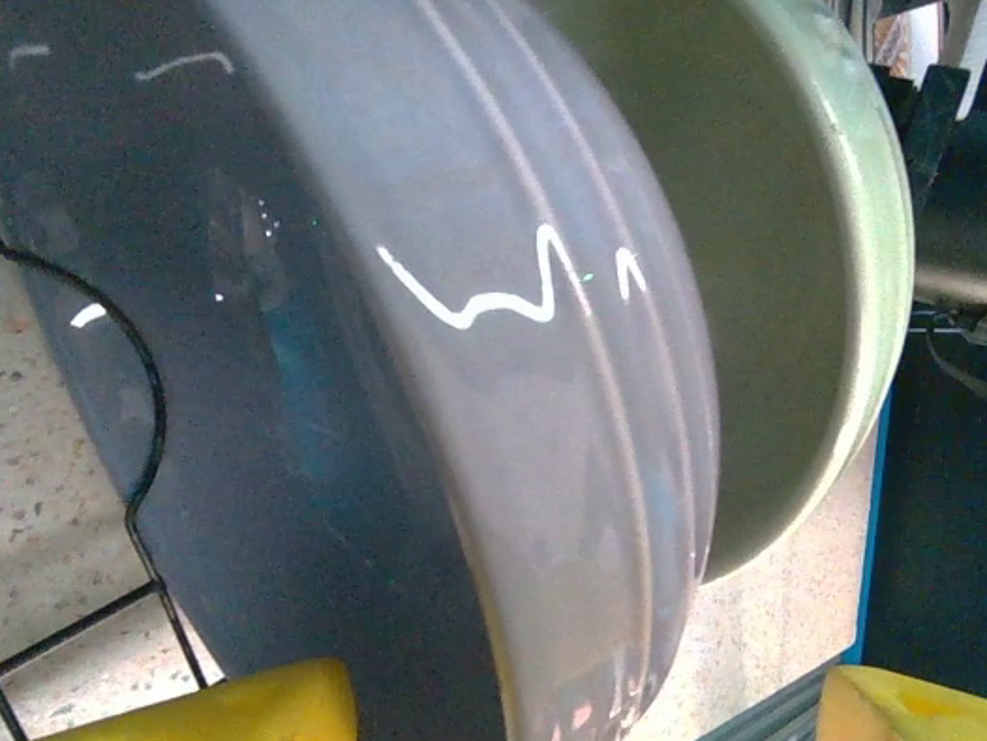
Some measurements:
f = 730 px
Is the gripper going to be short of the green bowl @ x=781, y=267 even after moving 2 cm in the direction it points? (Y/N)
Y.

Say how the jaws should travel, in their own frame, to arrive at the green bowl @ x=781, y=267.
The gripper should go 1.3 in right, 1.7 in up and 2.2 in forward.

